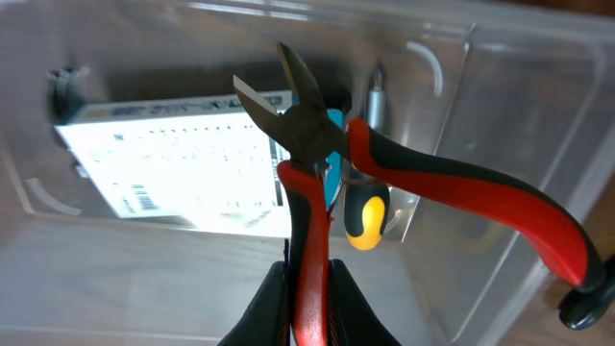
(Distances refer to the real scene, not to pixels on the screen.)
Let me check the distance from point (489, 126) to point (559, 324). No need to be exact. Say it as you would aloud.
twenty-five centimetres
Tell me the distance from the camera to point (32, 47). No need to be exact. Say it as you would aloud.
eighteen centimetres
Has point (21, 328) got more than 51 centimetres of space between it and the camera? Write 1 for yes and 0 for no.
0
